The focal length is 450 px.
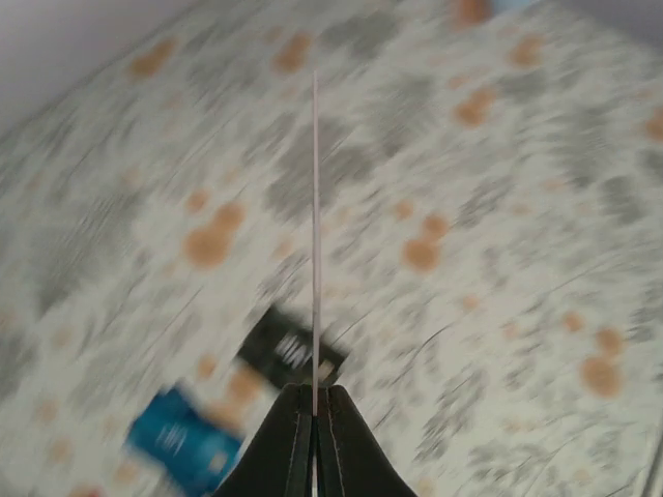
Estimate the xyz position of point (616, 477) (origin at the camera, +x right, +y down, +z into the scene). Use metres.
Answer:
(0.248, 0.200, 0.401)

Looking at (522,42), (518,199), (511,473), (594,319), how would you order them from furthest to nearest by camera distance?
(522,42), (518,199), (594,319), (511,473)

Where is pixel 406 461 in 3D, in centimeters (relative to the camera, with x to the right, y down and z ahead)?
(6.3, 18.1, 38.3)

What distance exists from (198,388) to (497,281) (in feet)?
1.03

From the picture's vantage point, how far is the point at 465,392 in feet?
1.36

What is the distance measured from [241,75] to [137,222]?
23.4 cm

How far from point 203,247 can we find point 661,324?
47.3 centimetres

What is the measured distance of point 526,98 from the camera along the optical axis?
0.60 meters

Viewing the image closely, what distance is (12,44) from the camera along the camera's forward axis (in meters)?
0.43

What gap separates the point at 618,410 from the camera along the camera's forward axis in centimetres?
42.8

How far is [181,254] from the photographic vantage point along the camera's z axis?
439 mm

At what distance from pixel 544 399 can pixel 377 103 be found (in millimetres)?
375

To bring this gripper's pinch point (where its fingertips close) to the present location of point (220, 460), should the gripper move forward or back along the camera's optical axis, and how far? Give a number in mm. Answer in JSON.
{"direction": "forward", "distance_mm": 268}

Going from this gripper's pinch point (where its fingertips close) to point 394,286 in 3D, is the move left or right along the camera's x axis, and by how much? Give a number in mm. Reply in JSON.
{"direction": "right", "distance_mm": 65}

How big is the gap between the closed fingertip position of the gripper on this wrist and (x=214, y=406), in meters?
0.32

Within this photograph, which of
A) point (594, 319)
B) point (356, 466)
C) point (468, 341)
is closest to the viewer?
point (356, 466)

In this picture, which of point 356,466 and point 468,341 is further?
point 468,341

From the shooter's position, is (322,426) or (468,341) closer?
(322,426)

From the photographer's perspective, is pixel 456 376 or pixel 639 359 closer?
pixel 456 376

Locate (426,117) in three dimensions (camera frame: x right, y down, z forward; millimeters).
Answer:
(116, -162, 559)

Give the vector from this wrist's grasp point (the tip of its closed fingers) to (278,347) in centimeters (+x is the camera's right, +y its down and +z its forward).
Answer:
(-4.6, 5.7, 31.5)

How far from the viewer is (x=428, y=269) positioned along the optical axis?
18.37 inches

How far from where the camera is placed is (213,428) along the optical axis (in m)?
0.37

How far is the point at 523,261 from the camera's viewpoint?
48.6cm

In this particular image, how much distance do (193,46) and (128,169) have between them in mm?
202

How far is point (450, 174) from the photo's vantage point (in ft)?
1.72

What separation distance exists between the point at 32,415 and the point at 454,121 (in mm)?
539
